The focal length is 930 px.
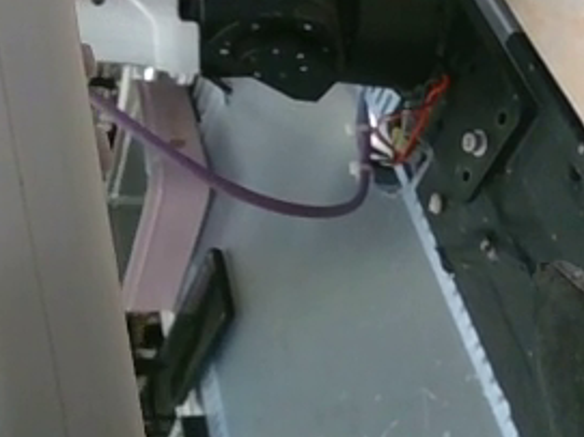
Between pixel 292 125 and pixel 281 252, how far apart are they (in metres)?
0.10

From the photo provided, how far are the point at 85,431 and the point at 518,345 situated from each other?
369 mm

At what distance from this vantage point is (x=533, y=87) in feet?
1.46

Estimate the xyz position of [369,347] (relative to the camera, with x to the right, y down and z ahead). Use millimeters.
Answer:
(48, 78, 580)

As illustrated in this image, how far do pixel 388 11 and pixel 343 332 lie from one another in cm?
22.6

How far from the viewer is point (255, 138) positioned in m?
0.79

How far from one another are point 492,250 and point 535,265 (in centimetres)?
3.0

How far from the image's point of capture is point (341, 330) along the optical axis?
2.020 ft

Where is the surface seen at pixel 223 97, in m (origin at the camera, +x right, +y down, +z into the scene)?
(-0.065, -0.114, 0.872)

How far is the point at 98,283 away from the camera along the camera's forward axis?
0.09 meters

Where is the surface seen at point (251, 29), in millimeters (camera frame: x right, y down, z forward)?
(-19, -90, 437)

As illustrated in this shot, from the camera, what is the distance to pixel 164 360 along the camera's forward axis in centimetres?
94.1

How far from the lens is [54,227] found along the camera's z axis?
9.0cm

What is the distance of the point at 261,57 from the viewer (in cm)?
45.0

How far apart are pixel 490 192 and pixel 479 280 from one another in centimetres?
4.5

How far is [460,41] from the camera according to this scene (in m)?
0.49

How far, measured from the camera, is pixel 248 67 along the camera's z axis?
45.3 cm
